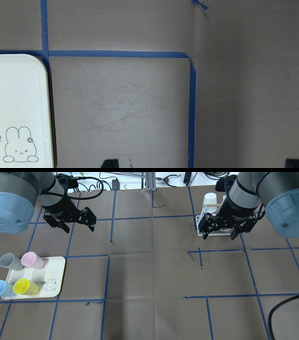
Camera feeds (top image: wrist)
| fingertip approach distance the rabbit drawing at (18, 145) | 28 cm |
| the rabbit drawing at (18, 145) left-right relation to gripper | left |
